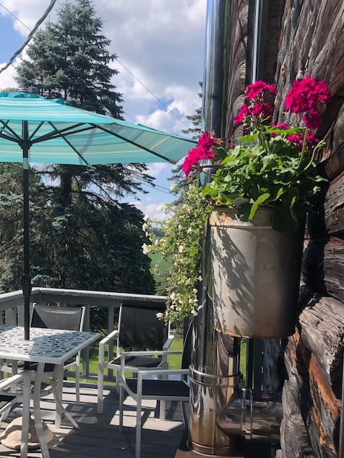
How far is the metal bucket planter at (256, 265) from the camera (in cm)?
133.8
